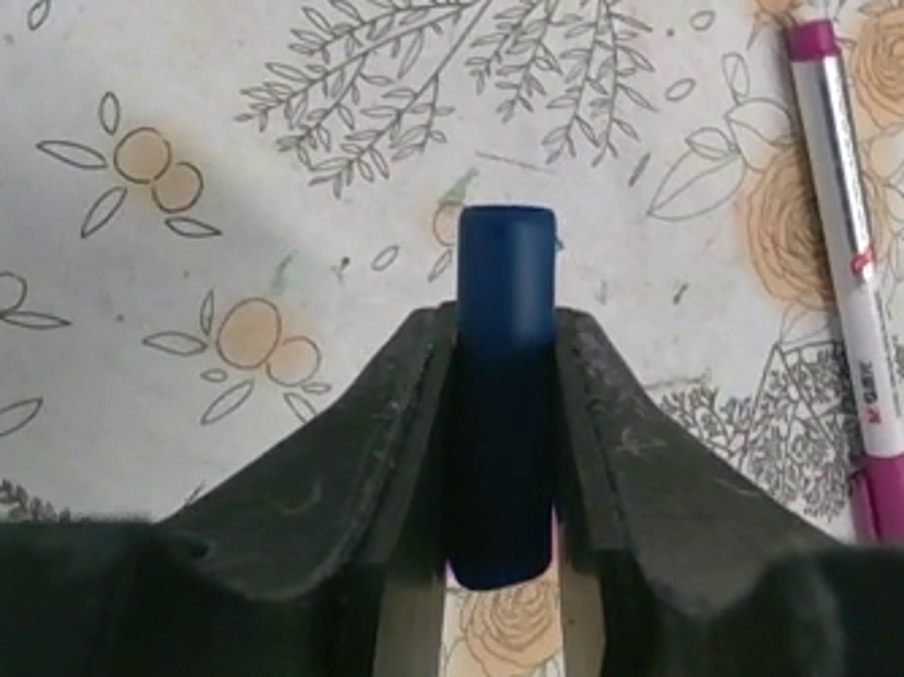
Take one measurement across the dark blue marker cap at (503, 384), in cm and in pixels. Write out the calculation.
Actual span ~ 4.1 cm
Opposite edges: (503, 207), (503, 588)
Span in pixels = 588 - 207 = 381 px
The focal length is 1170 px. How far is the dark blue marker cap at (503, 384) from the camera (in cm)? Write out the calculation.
Distance = focal length * actual span / span in pixels = 1170 * 4.1 / 381 = 12.6 cm
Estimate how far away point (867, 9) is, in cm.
26.3
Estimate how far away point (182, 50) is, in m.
0.20
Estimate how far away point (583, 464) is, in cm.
9.3
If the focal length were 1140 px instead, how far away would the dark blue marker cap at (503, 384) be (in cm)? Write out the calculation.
Distance = focal length * actual span / span in pixels = 1140 * 4.1 / 381 = 12.3 cm
